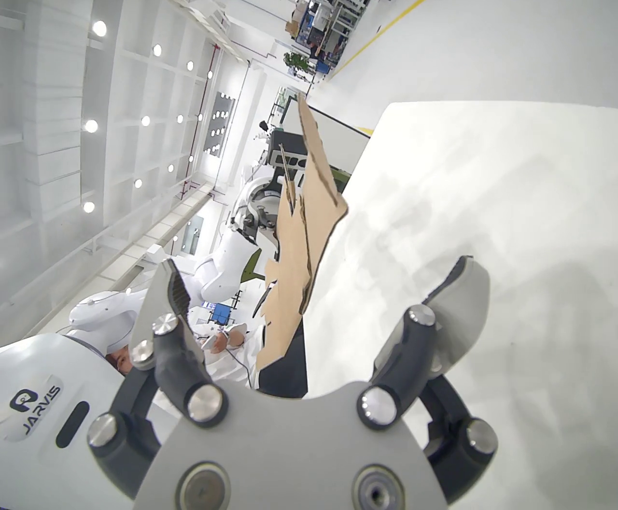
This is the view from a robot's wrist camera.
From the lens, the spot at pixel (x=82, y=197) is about 4.16 metres away.
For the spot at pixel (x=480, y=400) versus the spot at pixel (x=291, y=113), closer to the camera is the spot at pixel (x=480, y=400).
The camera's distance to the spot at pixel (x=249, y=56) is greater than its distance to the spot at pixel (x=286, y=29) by 1.27 metres.
